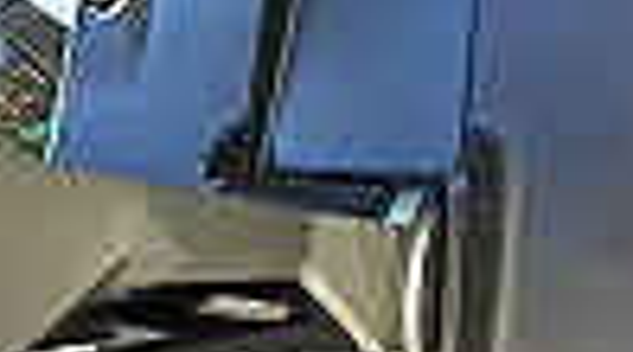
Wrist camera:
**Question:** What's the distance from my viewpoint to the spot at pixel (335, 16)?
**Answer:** Its depth is about 51.3 cm.

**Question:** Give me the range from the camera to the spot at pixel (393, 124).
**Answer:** Around 46.0 cm.

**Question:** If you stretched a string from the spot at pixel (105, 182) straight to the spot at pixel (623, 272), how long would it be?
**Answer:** About 31.0 cm apart.

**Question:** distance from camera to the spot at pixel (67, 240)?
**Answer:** I'd say 16.5 cm.

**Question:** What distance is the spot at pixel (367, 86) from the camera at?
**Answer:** 48.2 cm or so.

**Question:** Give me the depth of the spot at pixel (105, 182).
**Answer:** Somewhere near 17.9 cm.

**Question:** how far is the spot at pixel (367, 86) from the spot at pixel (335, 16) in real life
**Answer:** The distance is about 7.8 cm.

